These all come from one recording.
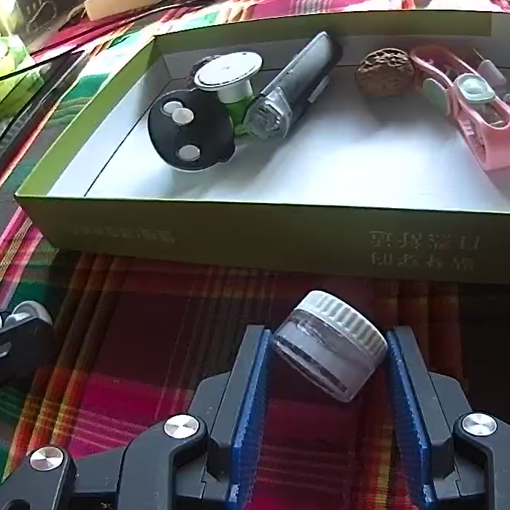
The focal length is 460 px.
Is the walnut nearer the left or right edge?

right

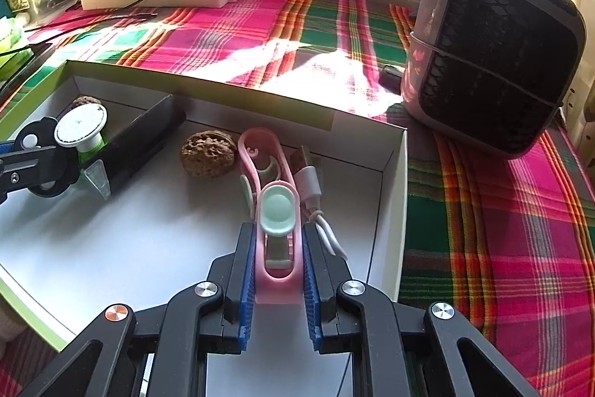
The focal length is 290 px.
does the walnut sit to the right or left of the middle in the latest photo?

left

